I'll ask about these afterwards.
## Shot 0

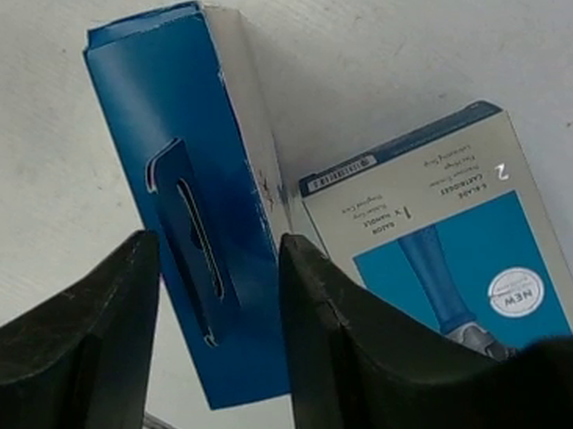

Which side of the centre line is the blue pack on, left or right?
Left

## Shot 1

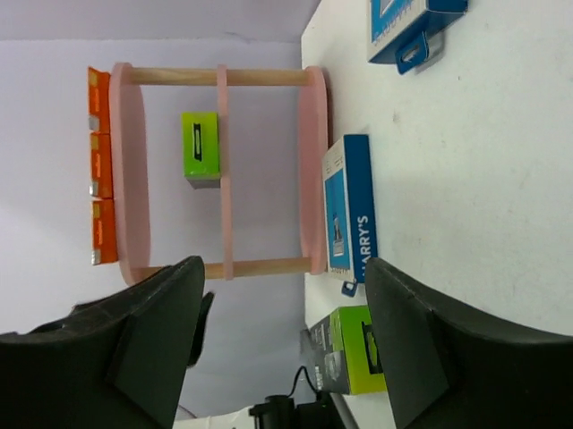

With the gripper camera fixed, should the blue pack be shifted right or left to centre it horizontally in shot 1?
Left

